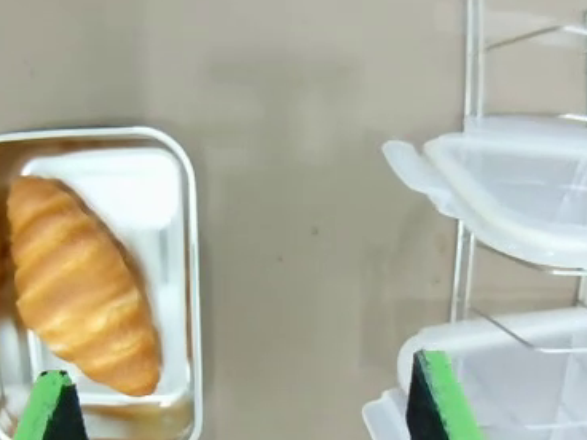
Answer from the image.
<question>Compute the depth of the rack located at (555,23) in camera coordinates. (in centimetres)</question>
<answer>Approximately 33.1 centimeters</answer>
<question>Please verify whether the lens is less than 20 centimeters from the roll located at (83,282).</question>
<answer>No</answer>
<question>Depth to the point at (11,313), please. (in centimetres)</question>
<answer>Approximately 32.0 centimeters</answer>
<question>Could you check if the point at (547,314) is closer to the camera than 20 centimeters?</question>
<answer>No</answer>
<question>Distance from the roll located at (83,282) to the rack located at (555,23) in centimetres?</question>
<answer>Approximately 32.4 centimeters</answer>
<question>Need depth of the point at (453,244) from the camera. (in centimetres)</question>
<answer>Approximately 34.9 centimeters</answer>
